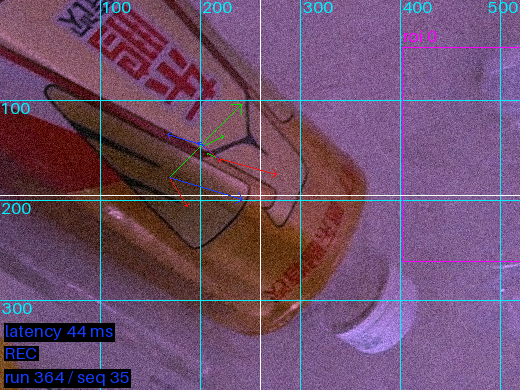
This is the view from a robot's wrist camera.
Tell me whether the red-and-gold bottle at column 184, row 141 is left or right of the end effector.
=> Left, I think.
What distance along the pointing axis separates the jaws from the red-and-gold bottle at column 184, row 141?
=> The red-and-gold bottle at column 184, row 141 is 3.9cm ahead.
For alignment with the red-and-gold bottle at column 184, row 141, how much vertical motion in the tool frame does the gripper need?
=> Around 2.7cm up, I think.
